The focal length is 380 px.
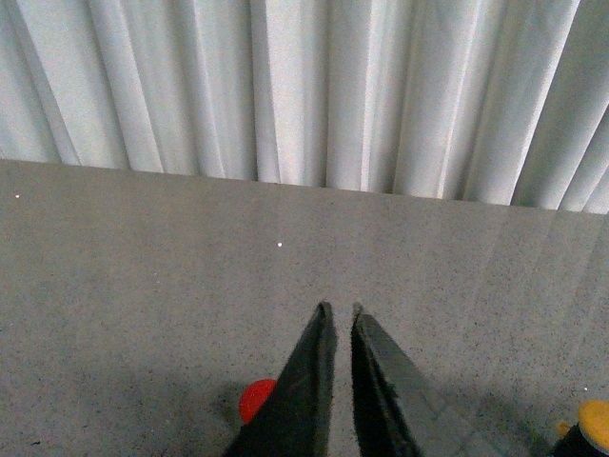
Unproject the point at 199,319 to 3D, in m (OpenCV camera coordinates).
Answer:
(-0.120, 0.097, 0.433)

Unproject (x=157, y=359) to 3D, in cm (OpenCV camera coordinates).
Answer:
(-14.9, 12.7, 38.3)

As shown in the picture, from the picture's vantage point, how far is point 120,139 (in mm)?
758

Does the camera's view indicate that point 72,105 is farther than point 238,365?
Yes

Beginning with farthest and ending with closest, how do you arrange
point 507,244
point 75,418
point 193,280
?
point 507,244 > point 193,280 > point 75,418

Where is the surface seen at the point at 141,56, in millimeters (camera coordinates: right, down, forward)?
(-275, -300, 637)

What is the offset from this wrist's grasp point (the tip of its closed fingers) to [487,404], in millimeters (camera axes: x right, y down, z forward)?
(156, 131, 237)

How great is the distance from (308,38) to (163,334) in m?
0.48

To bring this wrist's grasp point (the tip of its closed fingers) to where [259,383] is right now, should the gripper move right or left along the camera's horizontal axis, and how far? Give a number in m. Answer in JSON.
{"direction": "left", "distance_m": 0.041}

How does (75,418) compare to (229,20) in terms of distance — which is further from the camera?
(229,20)

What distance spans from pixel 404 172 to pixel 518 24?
273mm

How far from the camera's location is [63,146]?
755 mm

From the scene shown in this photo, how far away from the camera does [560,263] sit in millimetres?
532

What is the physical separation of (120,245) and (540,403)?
0.55 meters

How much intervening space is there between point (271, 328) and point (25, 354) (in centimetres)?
25.4

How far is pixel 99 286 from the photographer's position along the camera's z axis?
0.48 meters

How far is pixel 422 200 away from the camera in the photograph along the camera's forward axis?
0.71m

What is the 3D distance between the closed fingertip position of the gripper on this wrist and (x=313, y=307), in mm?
353

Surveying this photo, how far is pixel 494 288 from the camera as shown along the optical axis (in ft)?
1.58

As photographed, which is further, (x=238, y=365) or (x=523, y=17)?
(x=523, y=17)

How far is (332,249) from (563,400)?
31.7 centimetres

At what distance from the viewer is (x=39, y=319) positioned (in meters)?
0.43

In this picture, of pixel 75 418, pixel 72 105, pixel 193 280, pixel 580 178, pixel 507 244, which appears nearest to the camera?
pixel 75 418

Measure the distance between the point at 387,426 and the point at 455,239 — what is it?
0.56 meters

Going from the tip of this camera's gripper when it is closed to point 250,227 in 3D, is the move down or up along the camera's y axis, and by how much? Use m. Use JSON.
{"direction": "up", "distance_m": 0.033}

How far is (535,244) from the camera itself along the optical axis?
574 mm

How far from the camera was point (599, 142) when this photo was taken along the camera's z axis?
1.934 ft
